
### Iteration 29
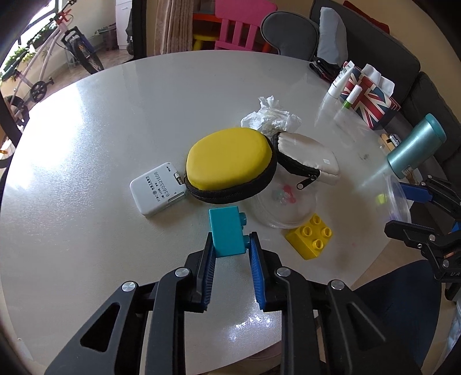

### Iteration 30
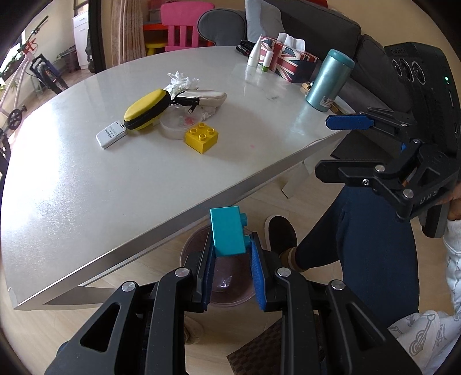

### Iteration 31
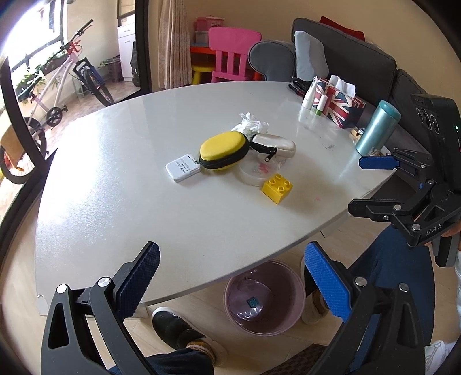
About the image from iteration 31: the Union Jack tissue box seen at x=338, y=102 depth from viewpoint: 399 mm
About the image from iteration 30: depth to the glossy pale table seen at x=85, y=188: 173 mm
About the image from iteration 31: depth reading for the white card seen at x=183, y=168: 261 mm
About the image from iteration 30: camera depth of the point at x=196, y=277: 80 mm
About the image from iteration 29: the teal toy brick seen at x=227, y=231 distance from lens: 109 mm
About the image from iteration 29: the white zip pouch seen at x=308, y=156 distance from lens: 160 mm
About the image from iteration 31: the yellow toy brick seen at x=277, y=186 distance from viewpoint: 243 mm
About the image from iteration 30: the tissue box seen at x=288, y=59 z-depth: 364 mm
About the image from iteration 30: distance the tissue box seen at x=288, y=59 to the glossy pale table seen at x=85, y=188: 537 mm
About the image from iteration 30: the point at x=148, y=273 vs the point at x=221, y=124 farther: The point at x=148, y=273
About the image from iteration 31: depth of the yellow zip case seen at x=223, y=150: 237 mm
